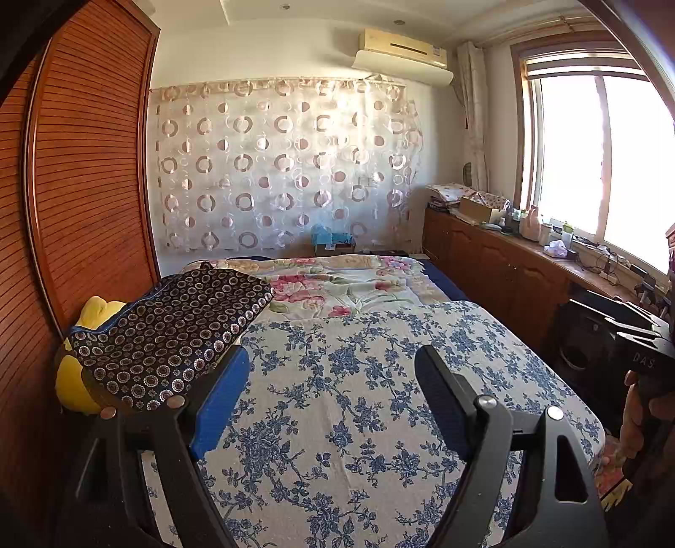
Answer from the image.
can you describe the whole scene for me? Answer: it's a bright bedroom with a big bed covered in floral fabrics, seen past two dark gripper fingers. there's a reddish-brown slatted wardrobe on the left, a sheer curtain with circles on the back wall, and a row of wooden cabinets under a window on the right. a dark cloth with a circle pattern is lying on the left side of the bed.
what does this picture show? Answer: a bedroom with a floral-covered bed, a wooden wardrobe and a sunny window, seen from between a gripper's two fingers.
Give an estimate of the distance between the blue floral cloth at (359, 380) and the spot at (372, 232). (in feet) Digits only. Answer: 6.5
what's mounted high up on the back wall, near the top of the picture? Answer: an air conditioner
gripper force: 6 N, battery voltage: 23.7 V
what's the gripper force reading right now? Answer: 6 N
Where along the depth axis is the blue floral cloth at (359, 380), counting from the camera in feet? Digits only. Answer: 1.2
I need to know which is nearer the camera, the spot at (176, 204) or the spot at (478, 340). Answer: spot at (478, 340)
